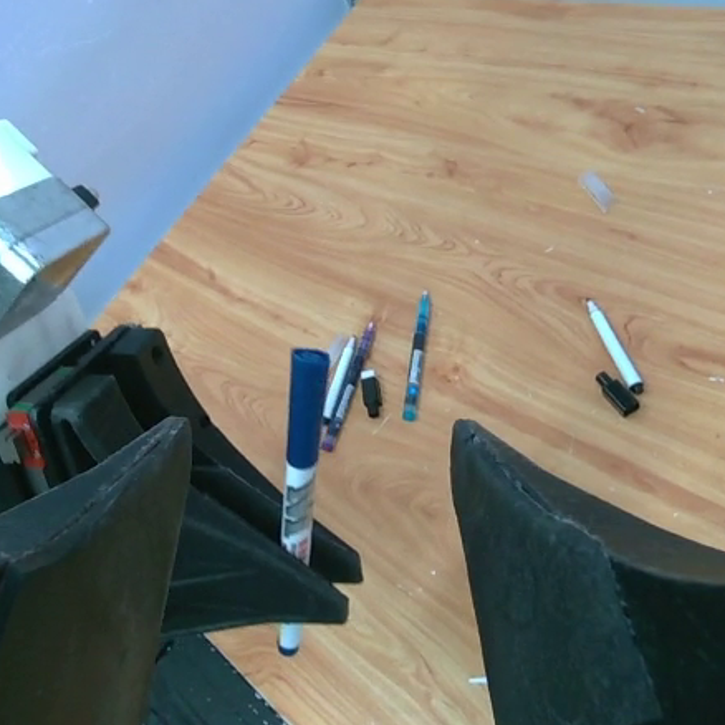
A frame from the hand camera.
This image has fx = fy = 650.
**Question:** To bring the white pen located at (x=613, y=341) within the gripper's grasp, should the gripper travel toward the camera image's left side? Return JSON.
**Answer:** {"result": "no"}

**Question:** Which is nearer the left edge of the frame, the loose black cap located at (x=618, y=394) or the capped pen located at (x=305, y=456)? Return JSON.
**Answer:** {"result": "the capped pen"}

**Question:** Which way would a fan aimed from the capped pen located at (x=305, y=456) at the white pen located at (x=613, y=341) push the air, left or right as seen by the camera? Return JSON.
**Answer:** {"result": "right"}

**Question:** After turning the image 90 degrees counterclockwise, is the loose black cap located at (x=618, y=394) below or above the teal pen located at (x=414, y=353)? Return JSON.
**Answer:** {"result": "above"}

